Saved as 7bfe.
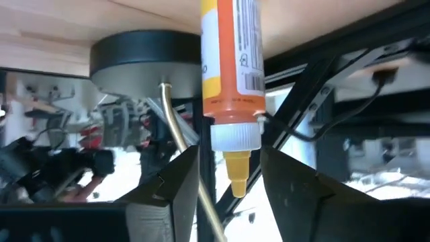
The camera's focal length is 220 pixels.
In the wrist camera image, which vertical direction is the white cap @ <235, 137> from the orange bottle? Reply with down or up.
Down
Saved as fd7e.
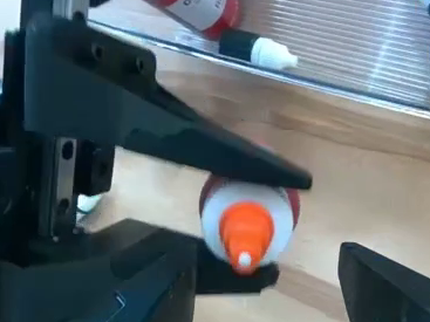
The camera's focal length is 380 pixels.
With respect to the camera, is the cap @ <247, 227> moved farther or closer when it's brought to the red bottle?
Farther
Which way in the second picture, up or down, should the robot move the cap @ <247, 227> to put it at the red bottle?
Up
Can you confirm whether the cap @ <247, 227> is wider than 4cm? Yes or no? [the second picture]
No
